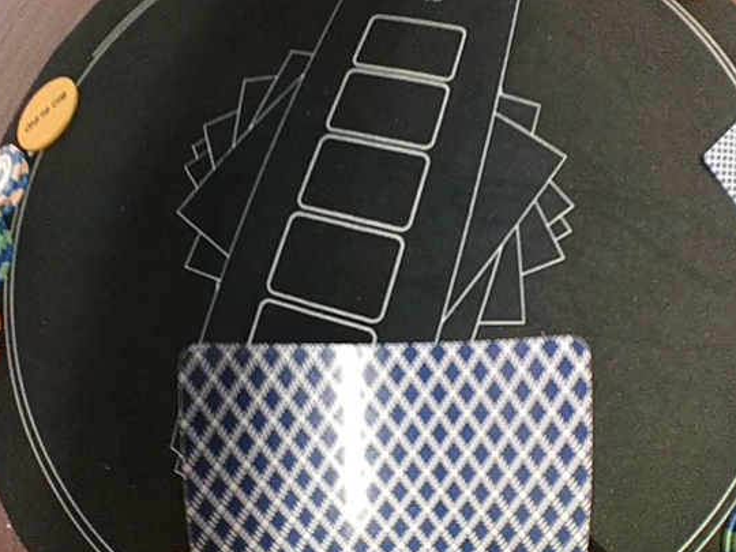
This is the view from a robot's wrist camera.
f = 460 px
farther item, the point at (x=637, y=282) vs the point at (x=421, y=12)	The point at (x=421, y=12)
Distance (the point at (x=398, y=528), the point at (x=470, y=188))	13 centimetres
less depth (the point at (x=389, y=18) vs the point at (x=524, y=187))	The point at (x=524, y=187)
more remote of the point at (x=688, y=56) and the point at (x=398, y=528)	The point at (x=688, y=56)
